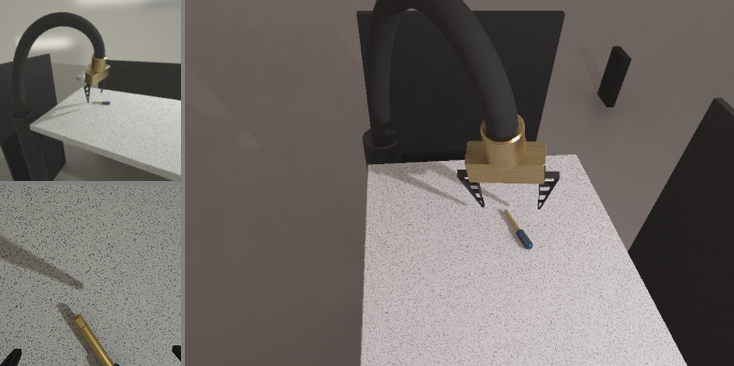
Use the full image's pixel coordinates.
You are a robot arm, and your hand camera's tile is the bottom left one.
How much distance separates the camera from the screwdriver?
5.4 in
